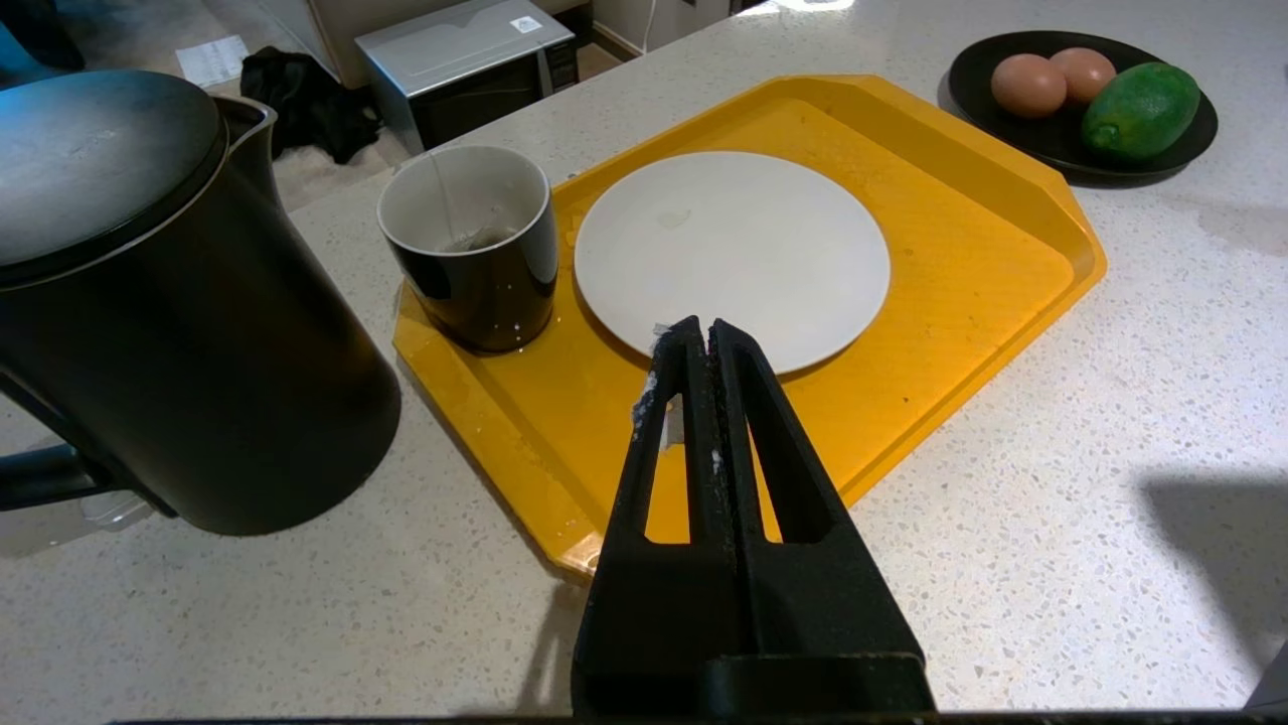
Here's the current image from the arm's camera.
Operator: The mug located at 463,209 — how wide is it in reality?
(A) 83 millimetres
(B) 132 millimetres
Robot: A
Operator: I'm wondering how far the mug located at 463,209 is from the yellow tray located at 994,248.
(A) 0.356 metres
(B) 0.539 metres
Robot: A
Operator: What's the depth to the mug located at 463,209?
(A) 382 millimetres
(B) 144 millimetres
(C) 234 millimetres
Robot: A
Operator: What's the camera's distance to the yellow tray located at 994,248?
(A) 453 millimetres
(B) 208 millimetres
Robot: A
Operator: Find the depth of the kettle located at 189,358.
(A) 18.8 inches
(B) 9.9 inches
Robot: B
